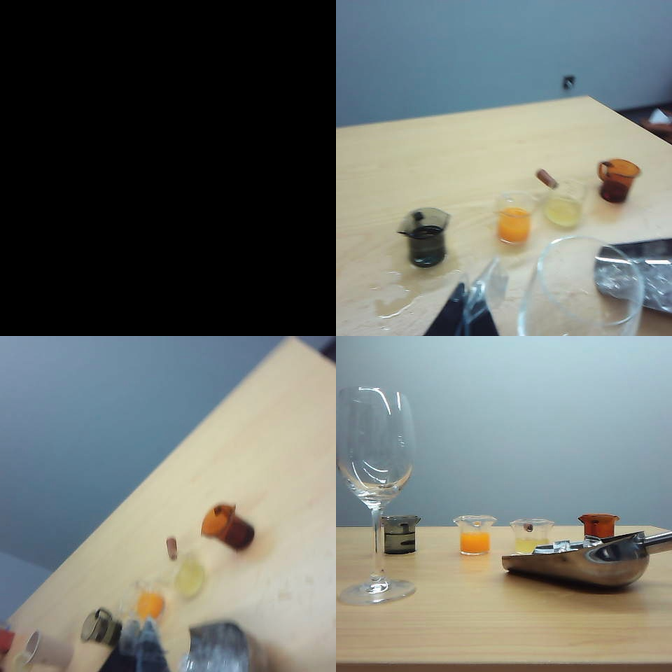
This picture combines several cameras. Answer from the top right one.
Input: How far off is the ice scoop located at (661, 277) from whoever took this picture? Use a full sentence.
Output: The ice scoop located at (661, 277) lies at roughly 15.9 inches from the camera.
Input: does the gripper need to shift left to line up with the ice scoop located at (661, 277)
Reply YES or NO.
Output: NO
